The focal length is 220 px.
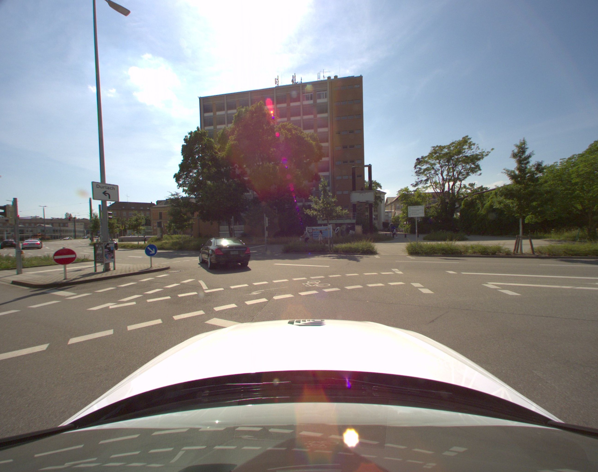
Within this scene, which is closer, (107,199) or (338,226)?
(107,199)

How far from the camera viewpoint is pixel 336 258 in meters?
14.4

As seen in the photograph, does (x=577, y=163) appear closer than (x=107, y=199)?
No

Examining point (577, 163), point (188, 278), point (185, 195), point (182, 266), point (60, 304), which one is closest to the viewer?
point (60, 304)

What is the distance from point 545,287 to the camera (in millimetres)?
6083

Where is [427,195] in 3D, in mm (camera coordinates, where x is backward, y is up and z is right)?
(-49802, 8624, 27728)

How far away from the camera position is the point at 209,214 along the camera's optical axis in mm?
33475

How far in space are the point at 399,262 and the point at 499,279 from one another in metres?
4.85

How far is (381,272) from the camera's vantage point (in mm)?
8688

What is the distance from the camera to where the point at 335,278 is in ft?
25.7

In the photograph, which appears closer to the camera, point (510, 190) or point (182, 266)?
point (182, 266)

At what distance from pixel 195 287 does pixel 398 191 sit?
52.4m

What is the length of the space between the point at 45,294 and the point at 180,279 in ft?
10.9

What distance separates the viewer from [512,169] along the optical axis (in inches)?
531

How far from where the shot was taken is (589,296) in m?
5.09

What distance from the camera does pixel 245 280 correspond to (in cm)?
758

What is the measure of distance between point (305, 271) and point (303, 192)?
2904cm

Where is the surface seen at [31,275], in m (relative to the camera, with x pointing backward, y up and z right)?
(-9.56, -1.74, -11.60)

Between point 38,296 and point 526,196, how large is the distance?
2144 centimetres

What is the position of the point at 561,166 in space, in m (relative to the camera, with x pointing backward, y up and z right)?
(-18.24, 5.45, 21.04)

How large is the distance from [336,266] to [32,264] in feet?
56.9

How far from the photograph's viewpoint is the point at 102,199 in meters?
9.70

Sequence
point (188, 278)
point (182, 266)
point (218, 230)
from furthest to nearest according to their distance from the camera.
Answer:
1. point (218, 230)
2. point (182, 266)
3. point (188, 278)
